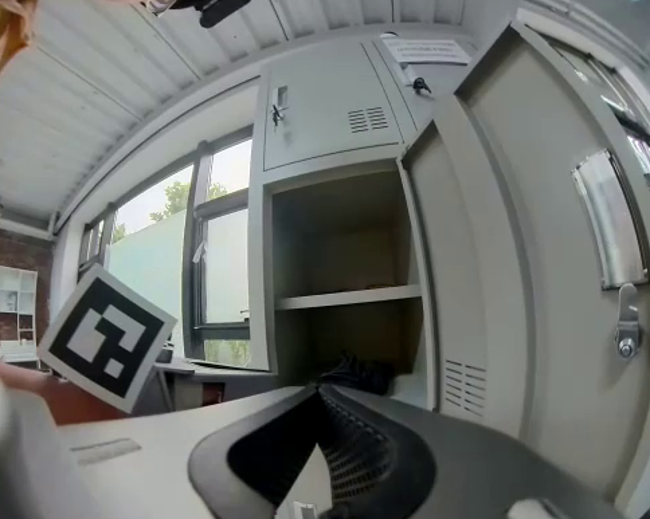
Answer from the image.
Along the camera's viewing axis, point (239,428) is 2.1 inches out.
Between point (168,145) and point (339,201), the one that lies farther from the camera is point (168,145).
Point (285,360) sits 13.4 inches from the camera.
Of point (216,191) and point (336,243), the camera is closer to point (336,243).
